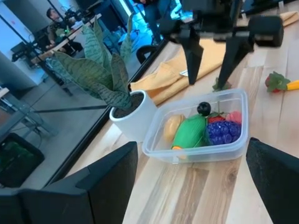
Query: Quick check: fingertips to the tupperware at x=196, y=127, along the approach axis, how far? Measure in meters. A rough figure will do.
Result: I'd say 0.21 m.
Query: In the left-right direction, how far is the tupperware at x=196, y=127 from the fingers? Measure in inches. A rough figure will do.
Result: 1 in to the right, approximately.
